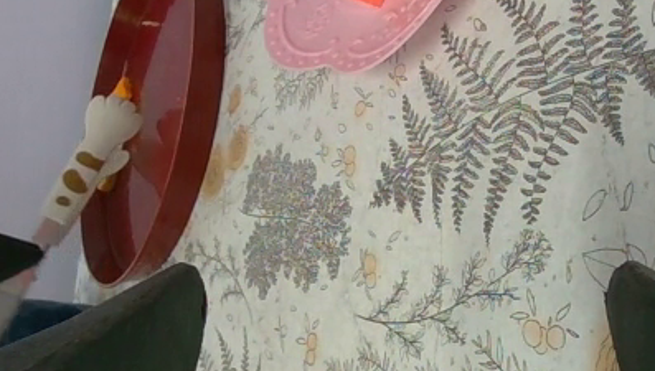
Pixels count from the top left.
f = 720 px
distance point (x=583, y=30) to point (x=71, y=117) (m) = 0.76
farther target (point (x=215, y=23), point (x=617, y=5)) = point (x=215, y=23)
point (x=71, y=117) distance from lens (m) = 0.89
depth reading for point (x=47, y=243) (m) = 0.60
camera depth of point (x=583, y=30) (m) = 0.24
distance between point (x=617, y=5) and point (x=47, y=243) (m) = 0.50
